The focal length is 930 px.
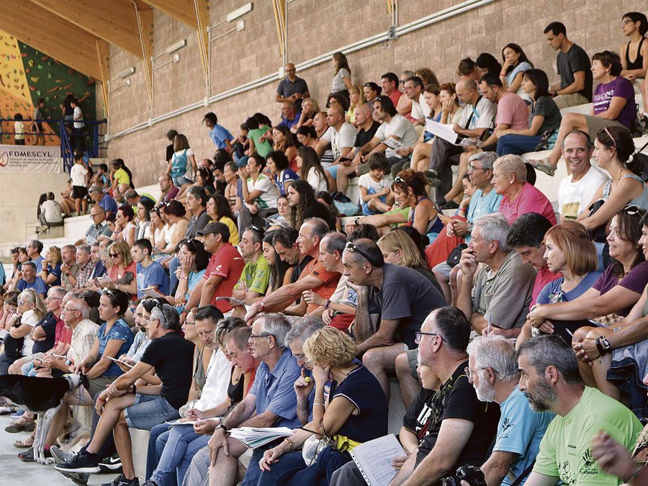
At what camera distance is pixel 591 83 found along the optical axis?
7974mm

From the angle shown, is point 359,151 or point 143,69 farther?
point 143,69

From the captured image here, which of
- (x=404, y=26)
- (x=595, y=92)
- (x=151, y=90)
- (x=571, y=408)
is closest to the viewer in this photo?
(x=571, y=408)

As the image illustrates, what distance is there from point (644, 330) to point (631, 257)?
0.41 metres

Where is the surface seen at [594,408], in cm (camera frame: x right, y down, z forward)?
(85, 52, 298)

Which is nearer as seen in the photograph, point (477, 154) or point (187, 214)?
point (477, 154)

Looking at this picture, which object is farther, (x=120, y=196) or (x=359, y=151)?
(x=120, y=196)

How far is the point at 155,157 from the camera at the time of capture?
18766mm

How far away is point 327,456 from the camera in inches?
161

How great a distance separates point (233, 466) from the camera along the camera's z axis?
4.70 meters

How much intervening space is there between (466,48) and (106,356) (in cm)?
546

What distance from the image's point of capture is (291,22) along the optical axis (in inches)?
539

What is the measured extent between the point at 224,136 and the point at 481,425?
391 inches

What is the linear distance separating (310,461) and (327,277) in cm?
173

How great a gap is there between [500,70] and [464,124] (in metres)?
1.10

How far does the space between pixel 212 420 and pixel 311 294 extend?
0.91 meters

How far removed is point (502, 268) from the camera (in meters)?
4.45

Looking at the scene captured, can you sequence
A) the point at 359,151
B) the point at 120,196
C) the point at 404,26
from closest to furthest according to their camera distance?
1. the point at 359,151
2. the point at 404,26
3. the point at 120,196

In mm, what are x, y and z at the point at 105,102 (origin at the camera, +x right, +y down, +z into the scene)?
(-5060, -3253, 21404)

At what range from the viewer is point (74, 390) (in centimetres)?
680

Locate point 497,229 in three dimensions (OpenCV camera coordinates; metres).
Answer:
(0.82, -0.06, 4.45)

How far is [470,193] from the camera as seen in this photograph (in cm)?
617

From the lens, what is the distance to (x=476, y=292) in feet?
15.9
